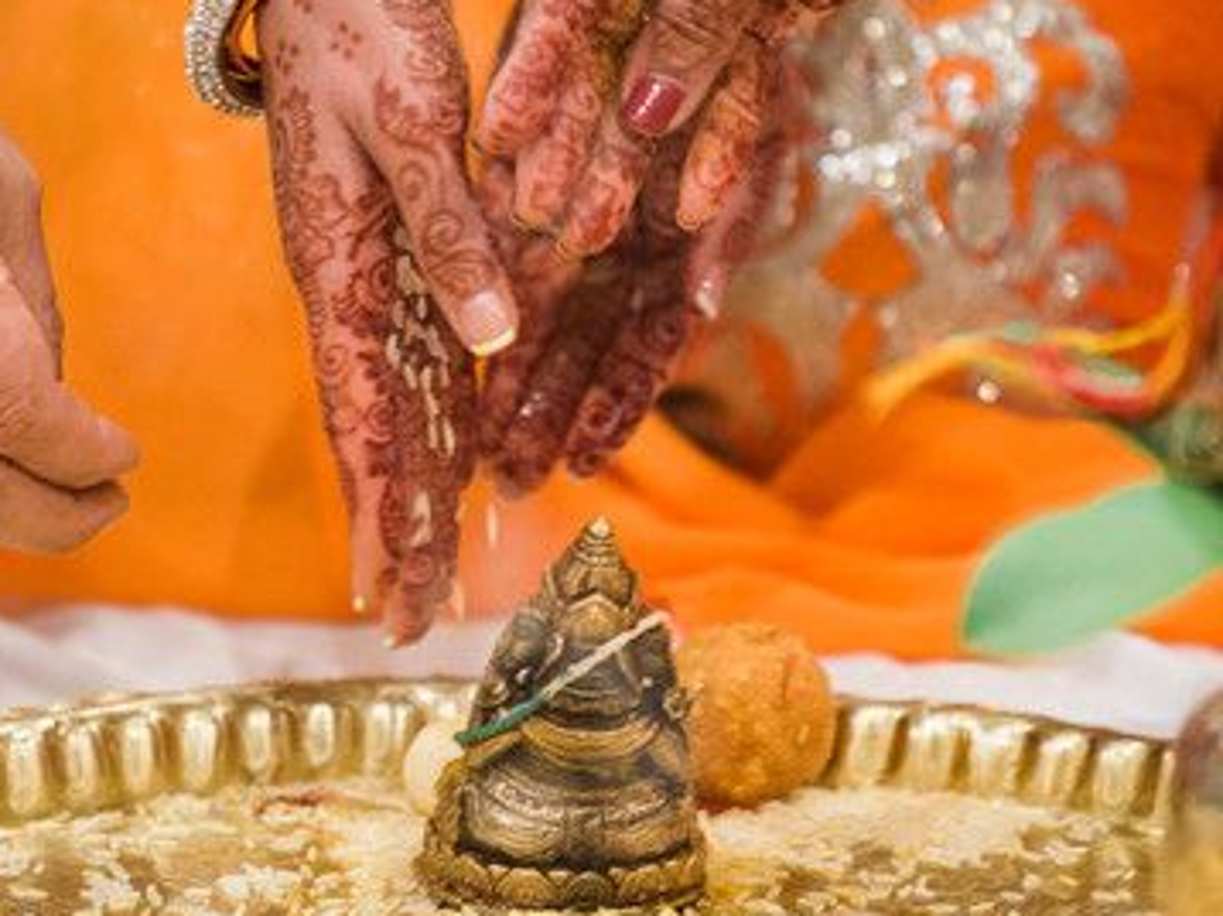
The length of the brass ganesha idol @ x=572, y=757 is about 8 cm.
